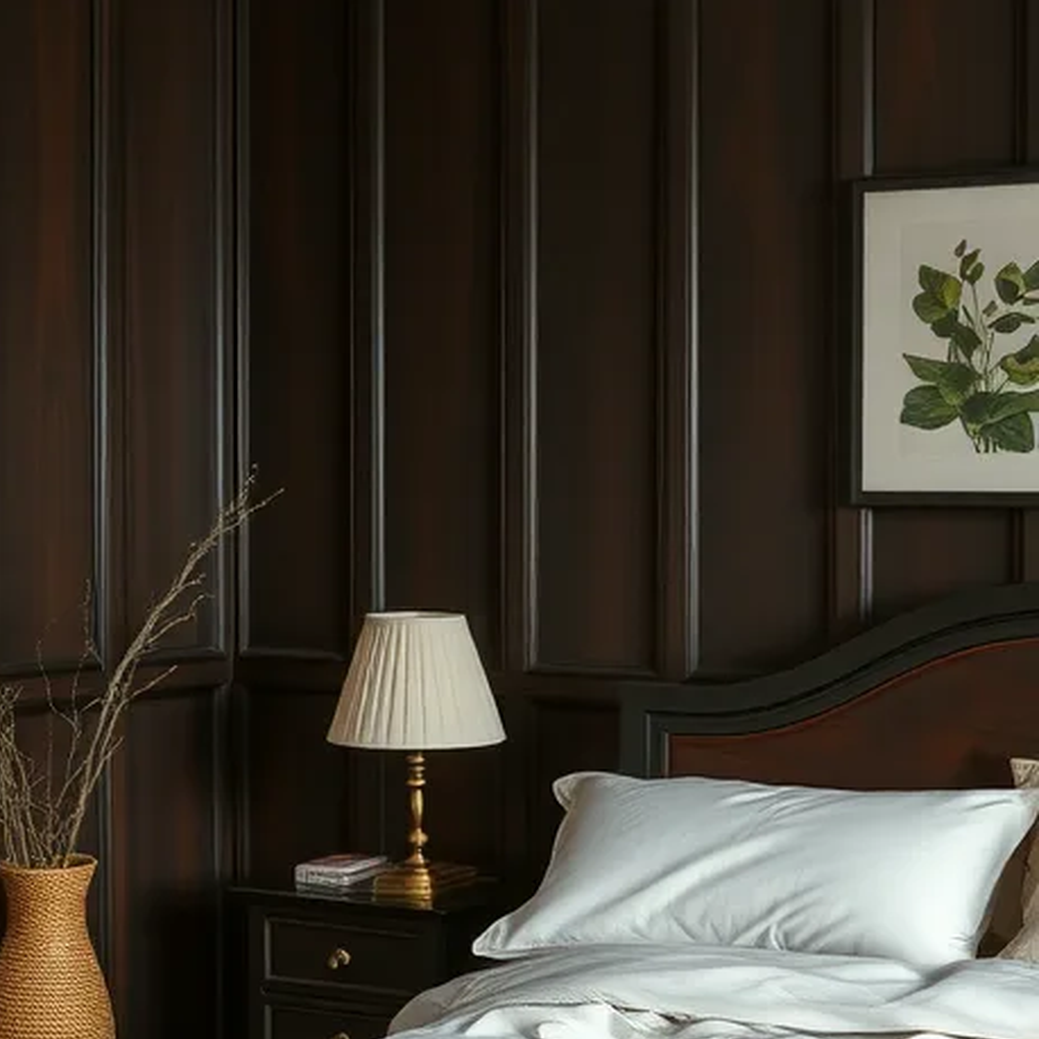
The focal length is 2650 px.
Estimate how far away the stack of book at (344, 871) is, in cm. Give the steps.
Endpoints: (293, 871), (384, 867)
Physical span ~ 18.1 cm
Apparent span = sqrt((384 - 293)**2 + (871 - 867)**2) = 91 px
Distance = focal length * physical span / apparent span = 2650 * 18.1 / 91 = 527.1 cm
